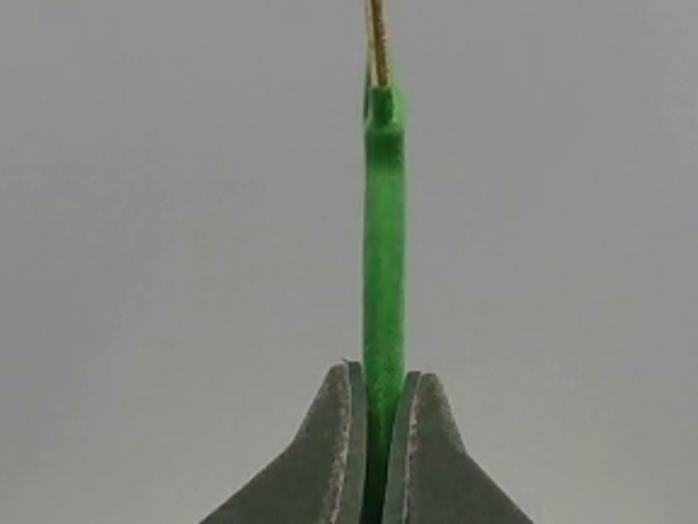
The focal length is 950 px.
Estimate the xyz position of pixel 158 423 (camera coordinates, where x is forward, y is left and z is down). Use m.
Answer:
(0.845, 0.165, 0.141)

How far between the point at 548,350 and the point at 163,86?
1.475 ft

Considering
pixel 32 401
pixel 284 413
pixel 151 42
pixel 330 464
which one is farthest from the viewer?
pixel 284 413

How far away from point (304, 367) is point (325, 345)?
28mm

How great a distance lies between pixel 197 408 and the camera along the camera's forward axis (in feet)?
2.791

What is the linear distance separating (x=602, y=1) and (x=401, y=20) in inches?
7.36

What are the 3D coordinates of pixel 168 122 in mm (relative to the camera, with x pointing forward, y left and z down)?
(755, 139, -108)

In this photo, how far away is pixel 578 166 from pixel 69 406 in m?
0.496

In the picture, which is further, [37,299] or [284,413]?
[284,413]

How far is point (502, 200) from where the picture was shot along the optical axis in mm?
860

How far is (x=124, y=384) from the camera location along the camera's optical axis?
0.824 meters

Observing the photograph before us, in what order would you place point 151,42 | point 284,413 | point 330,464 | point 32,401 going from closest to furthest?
point 330,464 → point 151,42 → point 32,401 → point 284,413

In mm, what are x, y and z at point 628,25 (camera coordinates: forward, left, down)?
(832, -251, -212)

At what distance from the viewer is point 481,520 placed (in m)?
0.086

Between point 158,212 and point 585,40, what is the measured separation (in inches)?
15.58

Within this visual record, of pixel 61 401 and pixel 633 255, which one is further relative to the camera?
pixel 633 255

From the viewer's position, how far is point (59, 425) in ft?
2.694

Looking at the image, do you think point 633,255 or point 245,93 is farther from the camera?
point 633,255

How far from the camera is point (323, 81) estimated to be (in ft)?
2.545

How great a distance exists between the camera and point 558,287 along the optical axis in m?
0.912

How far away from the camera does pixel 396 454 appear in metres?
0.106

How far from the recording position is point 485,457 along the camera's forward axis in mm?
960

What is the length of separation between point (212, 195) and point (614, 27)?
0.382 m
